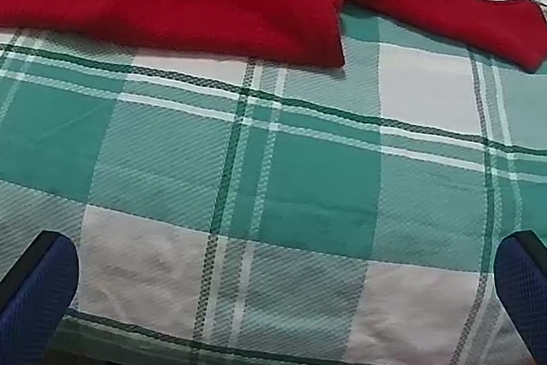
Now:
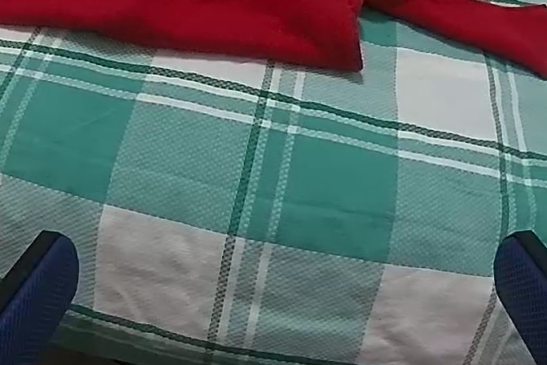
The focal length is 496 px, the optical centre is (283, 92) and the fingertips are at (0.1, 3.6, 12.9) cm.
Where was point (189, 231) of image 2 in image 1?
[171, 230]
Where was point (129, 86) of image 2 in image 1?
[110, 85]
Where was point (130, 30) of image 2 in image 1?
[110, 30]
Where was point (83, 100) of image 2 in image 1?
[65, 101]
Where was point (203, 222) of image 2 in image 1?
[185, 221]
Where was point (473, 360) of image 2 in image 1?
[461, 356]
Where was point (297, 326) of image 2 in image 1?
[281, 324]
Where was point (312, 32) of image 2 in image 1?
[293, 28]
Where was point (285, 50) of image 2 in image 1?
[267, 47]
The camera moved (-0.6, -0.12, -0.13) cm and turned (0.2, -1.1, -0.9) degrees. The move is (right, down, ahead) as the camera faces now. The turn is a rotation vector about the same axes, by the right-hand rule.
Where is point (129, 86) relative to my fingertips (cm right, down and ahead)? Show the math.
Match in image 1: (110, 85)
Lens distortion: small
Without the rotation = (110, 85) rotated by (-0.2, 1.1, 0.9) degrees = (121, 84)
Disparity in x = 121 - 129 = -8 px, too small to triangulate
Depth: about 32.1 cm
Right of the camera: about -10.3 cm
Down from the camera: about -0.4 cm
Offset = (right, down, depth) - fingertips = (-10.3, -0.4, 32.1) - (0.1, 3.6, 12.9) = (-10.4, -4.0, 19.2) cm
Between the fingers? no
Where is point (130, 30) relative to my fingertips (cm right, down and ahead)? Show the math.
Match in image 1: (110, 30)
Lens distortion: small
Without the rotation = (110, 30) rotated by (-0.2, 1.1, 0.9) degrees = (122, 30)
Disparity in x = 122 - 130 = -8 px, too small to triangulate
Depth: about 33.5 cm
Right of the camera: about -10.8 cm
Down from the camera: about -4.3 cm
Offset = (right, down, depth) - fingertips = (-10.8, -4.3, 33.5) - (0.1, 3.6, 12.9) = (-10.9, -7.9, 20.6) cm
Between the fingers? no
